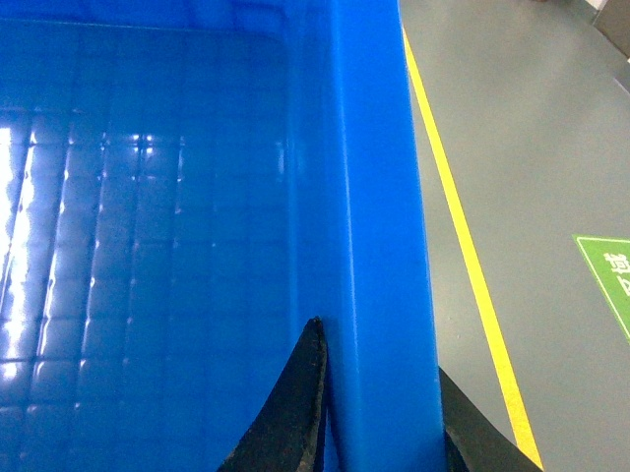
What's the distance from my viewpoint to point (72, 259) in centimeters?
21.3 centimeters
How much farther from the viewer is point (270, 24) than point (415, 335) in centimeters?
17.4 centimeters
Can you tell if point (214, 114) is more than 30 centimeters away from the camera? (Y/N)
N
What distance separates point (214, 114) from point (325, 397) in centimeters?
21.0 centimeters
